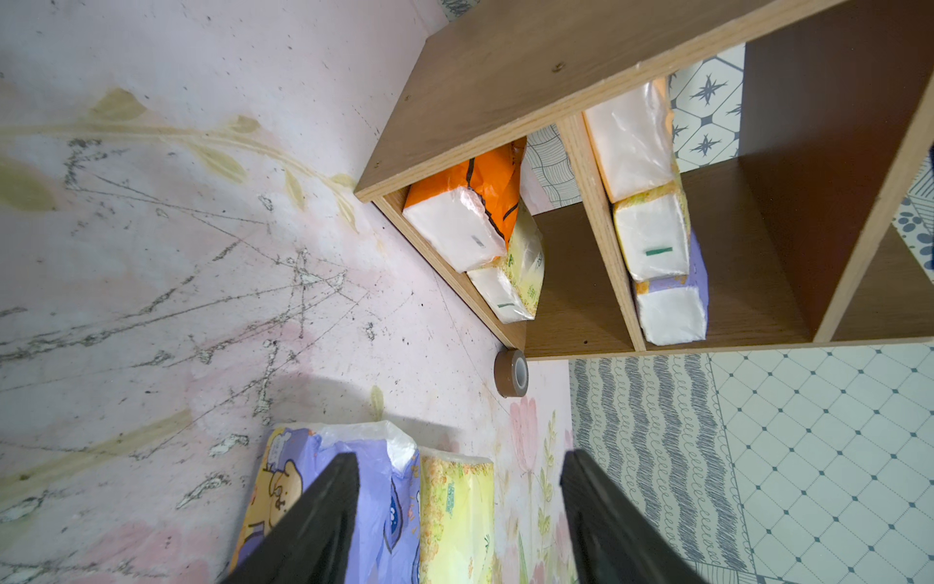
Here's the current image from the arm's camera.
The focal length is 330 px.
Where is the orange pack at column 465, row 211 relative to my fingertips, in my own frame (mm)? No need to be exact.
Right: 4 millimeters, then up: 18 millimeters, then forward: 199 millimeters.
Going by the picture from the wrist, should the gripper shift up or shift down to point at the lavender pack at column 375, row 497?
Down.
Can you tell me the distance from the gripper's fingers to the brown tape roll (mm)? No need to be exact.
329 millimeters.
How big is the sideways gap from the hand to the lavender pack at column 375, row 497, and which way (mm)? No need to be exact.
Left: 48 millimeters.
